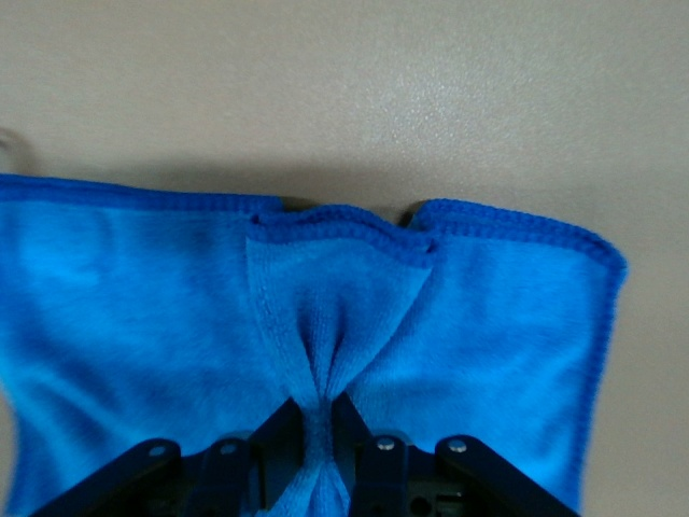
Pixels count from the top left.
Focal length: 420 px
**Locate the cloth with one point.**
column 323, row 322

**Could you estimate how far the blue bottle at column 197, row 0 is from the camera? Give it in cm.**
no blue bottle visible

